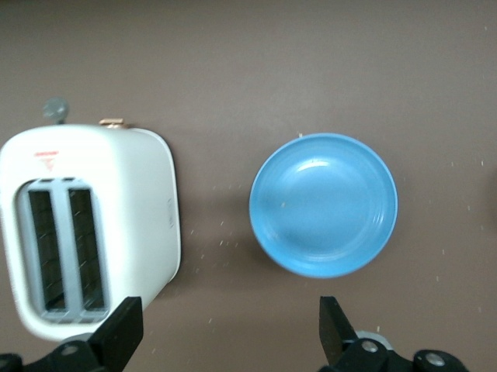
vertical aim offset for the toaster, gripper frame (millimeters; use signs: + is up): 43
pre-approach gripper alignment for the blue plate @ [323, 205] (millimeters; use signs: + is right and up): [112, 16]
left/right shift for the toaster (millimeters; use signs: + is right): -159
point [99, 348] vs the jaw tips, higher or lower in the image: lower
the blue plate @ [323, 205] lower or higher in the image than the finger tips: higher
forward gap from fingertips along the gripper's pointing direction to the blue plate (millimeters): 262
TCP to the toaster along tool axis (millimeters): 152
